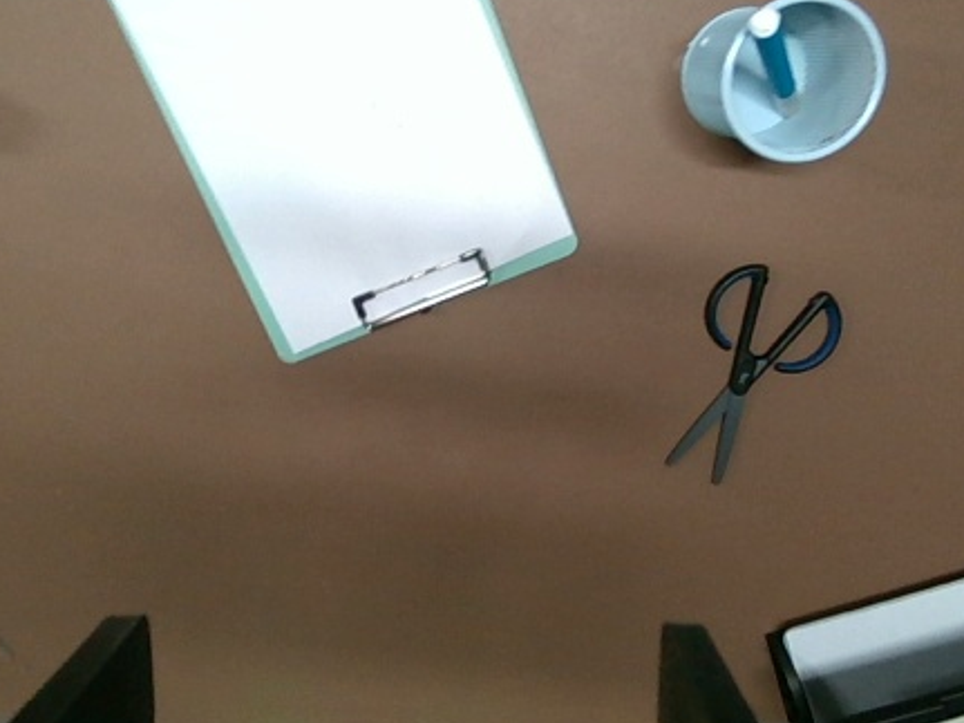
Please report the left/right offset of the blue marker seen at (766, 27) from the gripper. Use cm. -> Right by 16.5 cm
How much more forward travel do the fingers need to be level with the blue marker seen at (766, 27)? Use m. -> 0.298 m
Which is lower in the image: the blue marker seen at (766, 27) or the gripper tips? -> The gripper tips
